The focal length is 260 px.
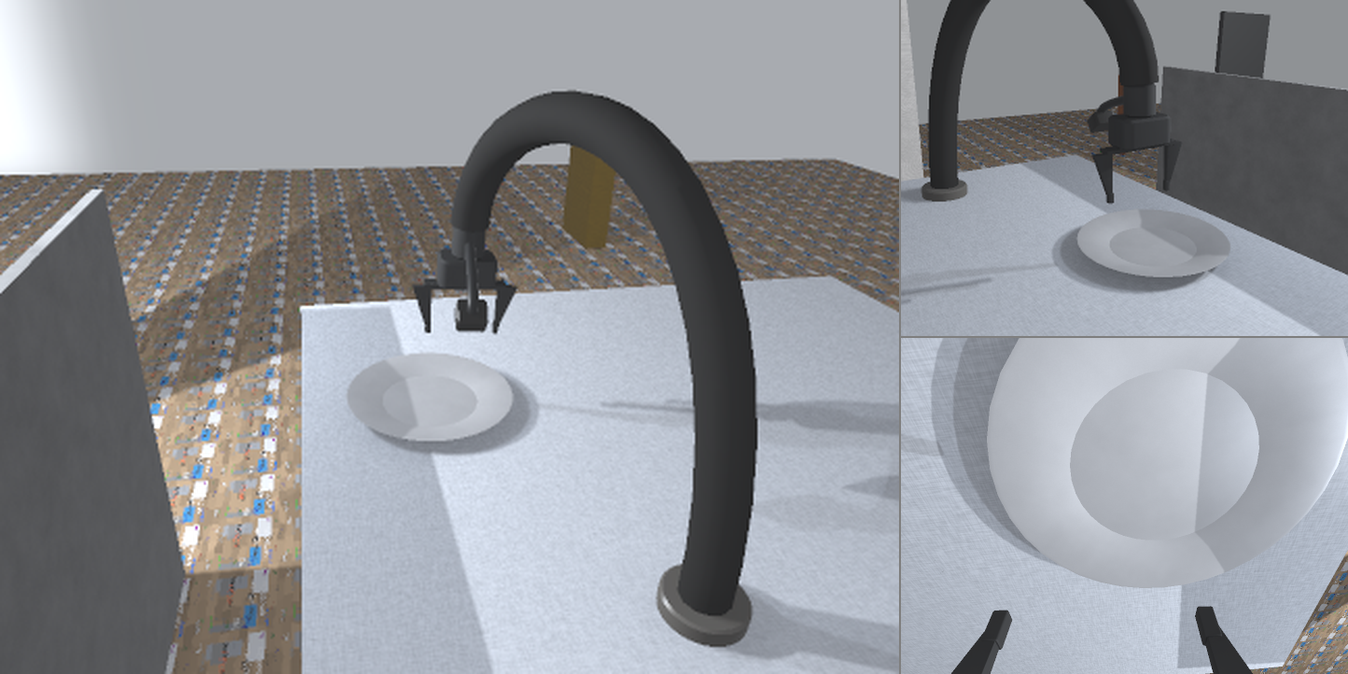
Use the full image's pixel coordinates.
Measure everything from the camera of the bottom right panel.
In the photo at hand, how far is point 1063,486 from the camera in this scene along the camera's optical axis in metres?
0.20

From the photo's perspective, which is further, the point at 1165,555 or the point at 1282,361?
the point at 1165,555

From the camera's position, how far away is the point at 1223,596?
1.025 feet

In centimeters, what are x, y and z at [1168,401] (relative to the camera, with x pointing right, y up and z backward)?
(2.9, 6.9, -17.4)

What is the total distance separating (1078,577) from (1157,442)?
0.543 ft

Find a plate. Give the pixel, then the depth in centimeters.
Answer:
(1166, 443), 19.1 centimeters

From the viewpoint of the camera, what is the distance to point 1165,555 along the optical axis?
0.25m

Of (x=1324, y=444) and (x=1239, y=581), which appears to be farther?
(x=1239, y=581)

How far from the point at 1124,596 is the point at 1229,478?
17.4 cm

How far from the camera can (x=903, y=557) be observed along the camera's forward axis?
247mm

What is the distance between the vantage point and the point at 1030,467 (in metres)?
0.19

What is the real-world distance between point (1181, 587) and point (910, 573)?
280mm

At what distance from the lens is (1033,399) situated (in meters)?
0.16

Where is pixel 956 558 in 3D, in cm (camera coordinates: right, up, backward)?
(-16.1, -5.1, -25.2)

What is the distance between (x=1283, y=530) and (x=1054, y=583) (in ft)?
0.74

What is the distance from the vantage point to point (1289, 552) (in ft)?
0.90

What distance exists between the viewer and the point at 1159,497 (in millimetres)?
219

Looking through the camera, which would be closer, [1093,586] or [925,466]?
[925,466]
